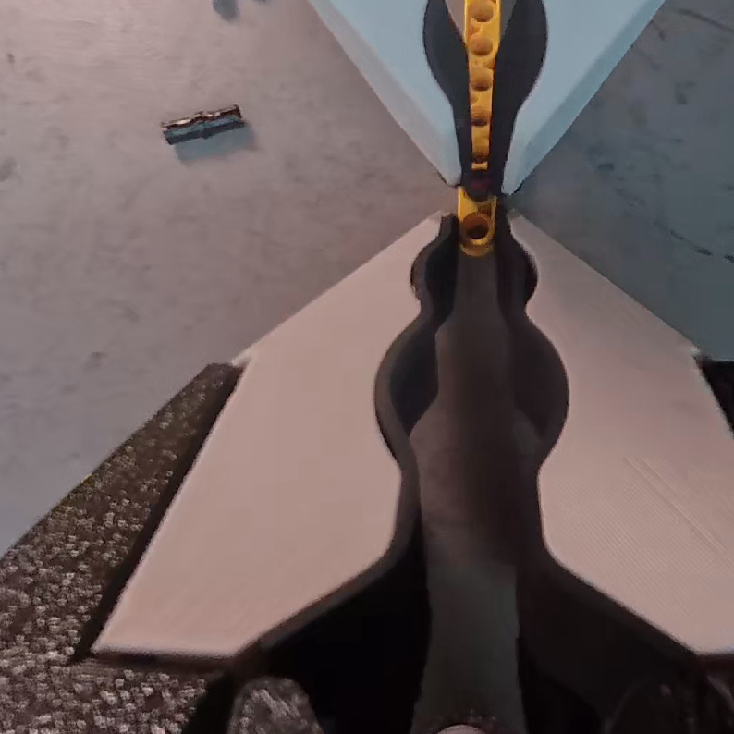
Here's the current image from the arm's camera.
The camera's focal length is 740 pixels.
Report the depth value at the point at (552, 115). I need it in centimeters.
11.0
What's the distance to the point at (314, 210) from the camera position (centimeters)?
15.7
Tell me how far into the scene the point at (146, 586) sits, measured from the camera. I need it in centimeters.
7.5
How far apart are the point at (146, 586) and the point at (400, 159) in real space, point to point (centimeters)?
10.7
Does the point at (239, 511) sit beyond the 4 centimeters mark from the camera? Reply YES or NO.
YES
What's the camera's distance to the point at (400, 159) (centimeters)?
15.6
